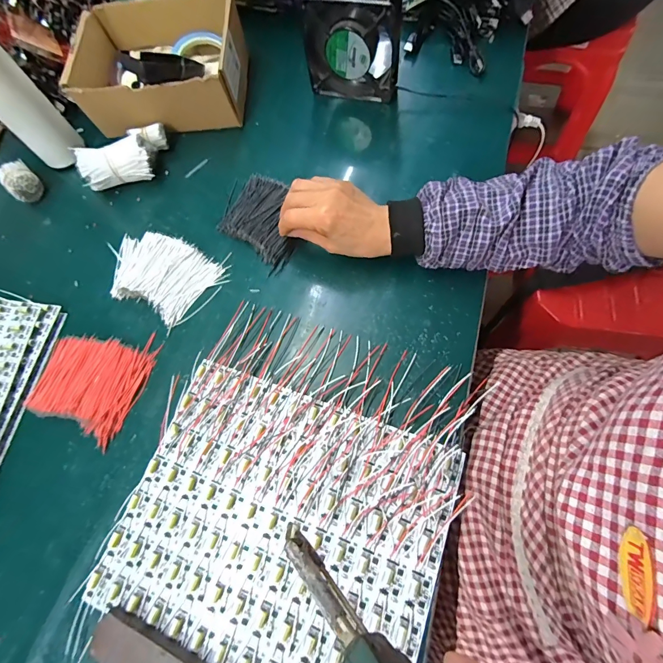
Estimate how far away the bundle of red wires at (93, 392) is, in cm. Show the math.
Edges: (154, 333), (95, 438)
Physical span ≈ 13.6 cm
Span in pixels = √((154 − 95)² + (438 − 333)²) = 120 px
Focal length ≈ 360 px
Depth = focal length × physical span / span in pixels = 360 × 13.6 / 120 = 40.8 cm
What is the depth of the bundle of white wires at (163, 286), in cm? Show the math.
Edges: (121, 242), (214, 297)
Physical span ≈ 13.2 cm
Span in pixels = √((214 − 121)² + (297 − 242)²) = 108 px
Depth = focal length × physical span / span in pixels = 360 × 13.2 / 108 = 44.0 cm
